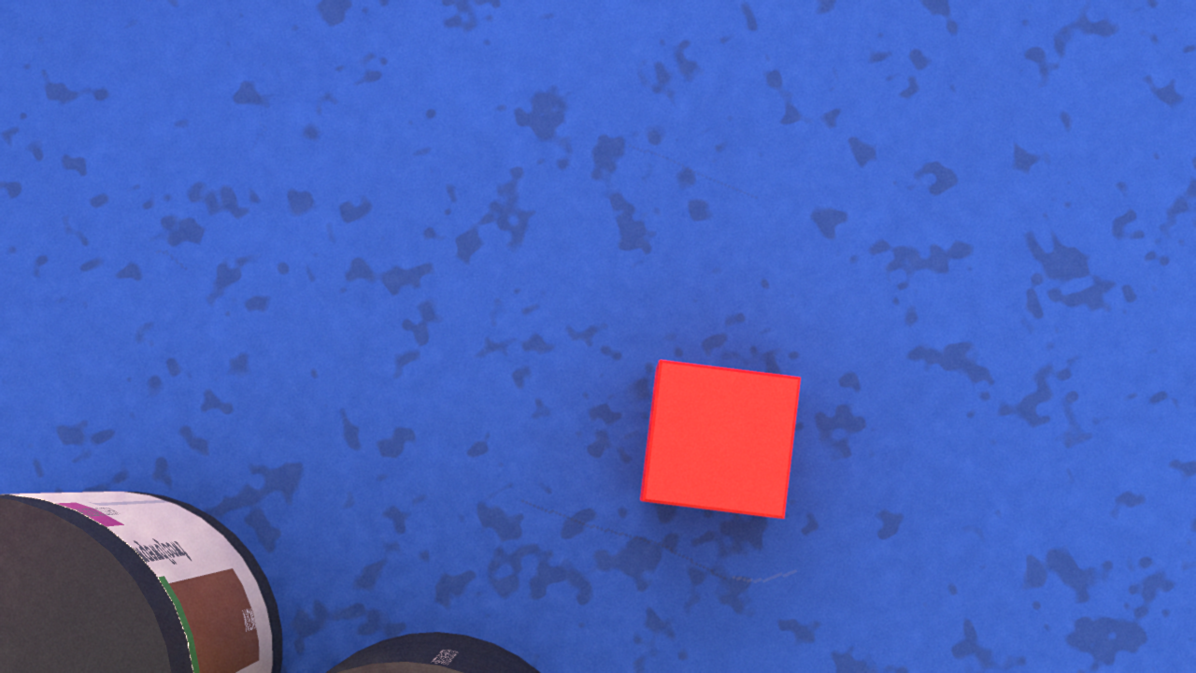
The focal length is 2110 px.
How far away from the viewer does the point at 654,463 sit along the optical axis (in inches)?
16.81

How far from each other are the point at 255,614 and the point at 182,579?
0.054 m

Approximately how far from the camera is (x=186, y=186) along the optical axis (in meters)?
0.460

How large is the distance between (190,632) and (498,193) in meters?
0.138

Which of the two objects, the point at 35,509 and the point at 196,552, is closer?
the point at 35,509

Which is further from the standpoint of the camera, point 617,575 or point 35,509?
point 617,575

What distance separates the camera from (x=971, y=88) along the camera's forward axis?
461mm

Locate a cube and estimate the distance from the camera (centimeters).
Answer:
(720, 438), 42.7 centimeters

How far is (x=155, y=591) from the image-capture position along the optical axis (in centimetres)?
34.9

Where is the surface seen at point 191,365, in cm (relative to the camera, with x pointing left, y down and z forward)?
(8.8, 0.6, 45.7)

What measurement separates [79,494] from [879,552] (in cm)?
16.9

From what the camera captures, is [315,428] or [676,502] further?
[315,428]

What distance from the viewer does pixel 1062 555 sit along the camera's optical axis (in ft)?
1.490

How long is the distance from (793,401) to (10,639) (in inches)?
6.81

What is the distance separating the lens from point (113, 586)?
0.335 meters

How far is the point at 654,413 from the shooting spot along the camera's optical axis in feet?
1.404

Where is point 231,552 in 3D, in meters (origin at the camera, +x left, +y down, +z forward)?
(0.075, 0.044, 0.433)

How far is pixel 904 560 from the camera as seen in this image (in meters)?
0.454
